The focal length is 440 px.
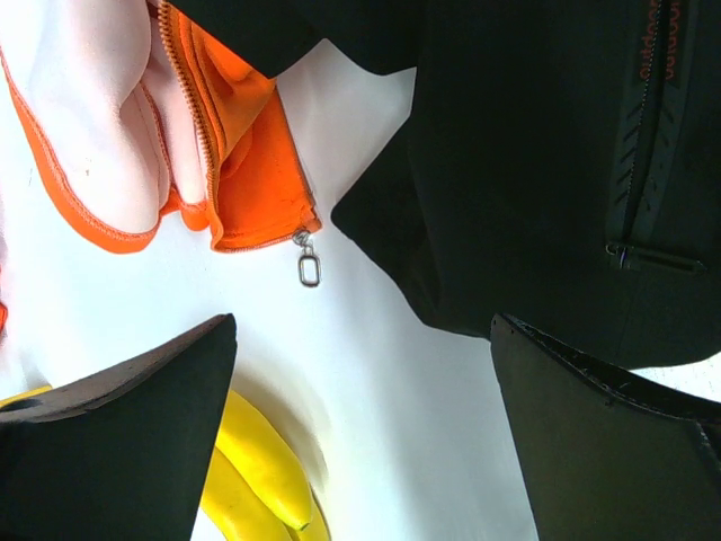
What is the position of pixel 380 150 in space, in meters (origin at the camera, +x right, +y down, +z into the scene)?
(0.009, -0.080, 0.286)

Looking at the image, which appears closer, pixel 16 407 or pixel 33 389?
pixel 16 407

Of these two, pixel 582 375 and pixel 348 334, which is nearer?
pixel 582 375

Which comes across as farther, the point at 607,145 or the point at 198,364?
the point at 607,145

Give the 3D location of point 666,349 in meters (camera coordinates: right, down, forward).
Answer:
(0.125, 0.032, 0.182)

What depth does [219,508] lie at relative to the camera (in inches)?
11.68

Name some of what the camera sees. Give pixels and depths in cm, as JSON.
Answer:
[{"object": "black garment", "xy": [530, 157], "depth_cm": 17.9}]

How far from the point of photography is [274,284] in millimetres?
339

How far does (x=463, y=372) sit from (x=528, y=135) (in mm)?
157

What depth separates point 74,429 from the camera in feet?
0.224

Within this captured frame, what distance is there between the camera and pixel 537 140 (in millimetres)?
176

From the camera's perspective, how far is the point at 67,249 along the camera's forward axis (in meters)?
0.458

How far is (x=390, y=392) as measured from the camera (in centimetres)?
30.5

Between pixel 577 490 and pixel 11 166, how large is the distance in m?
0.615

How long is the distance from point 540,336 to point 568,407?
29 millimetres

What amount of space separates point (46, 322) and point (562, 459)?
569mm

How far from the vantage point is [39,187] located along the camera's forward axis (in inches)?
18.37

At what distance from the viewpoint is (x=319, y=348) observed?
327 mm
